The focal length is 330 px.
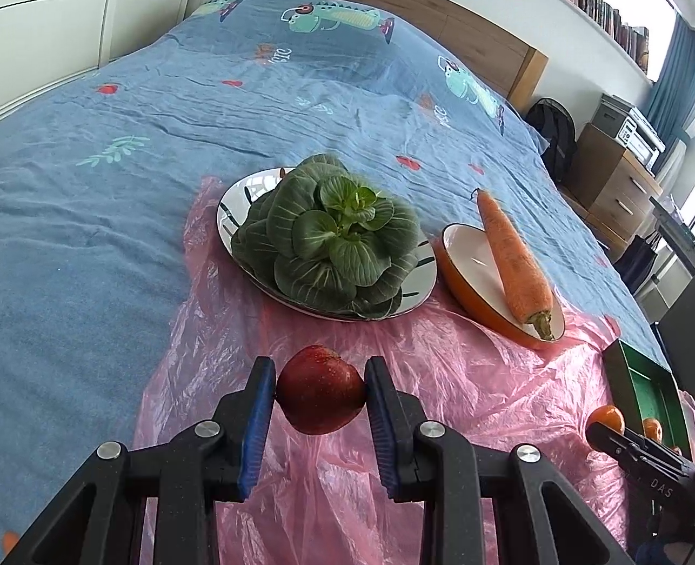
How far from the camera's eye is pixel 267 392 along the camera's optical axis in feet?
0.32

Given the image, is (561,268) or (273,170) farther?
(561,268)

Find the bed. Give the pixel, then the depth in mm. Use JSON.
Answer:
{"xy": [45, 240], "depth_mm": 168}

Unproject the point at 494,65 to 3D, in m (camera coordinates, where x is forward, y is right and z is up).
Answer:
(1.245, 0.741, 1.036)

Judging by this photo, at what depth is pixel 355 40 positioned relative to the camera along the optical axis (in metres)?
0.80

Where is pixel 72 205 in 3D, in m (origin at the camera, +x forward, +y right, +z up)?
(0.199, -0.224, 0.065)

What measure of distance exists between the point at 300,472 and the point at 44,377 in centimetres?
14.9

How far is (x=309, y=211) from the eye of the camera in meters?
0.19

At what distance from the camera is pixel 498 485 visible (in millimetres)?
65

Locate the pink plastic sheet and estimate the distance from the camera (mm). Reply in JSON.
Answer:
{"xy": [450, 402], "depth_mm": 205}

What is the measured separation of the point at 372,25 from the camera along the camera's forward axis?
2.626 feet

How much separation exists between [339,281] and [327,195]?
5.2 cm

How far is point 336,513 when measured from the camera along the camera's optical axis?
127 millimetres

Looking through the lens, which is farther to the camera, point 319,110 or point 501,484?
point 319,110

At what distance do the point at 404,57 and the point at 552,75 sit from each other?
3.546 feet

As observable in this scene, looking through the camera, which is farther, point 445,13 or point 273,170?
point 445,13

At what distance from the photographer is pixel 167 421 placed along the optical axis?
5.29 inches

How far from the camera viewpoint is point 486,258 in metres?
0.36

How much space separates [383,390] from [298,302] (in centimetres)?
11.8
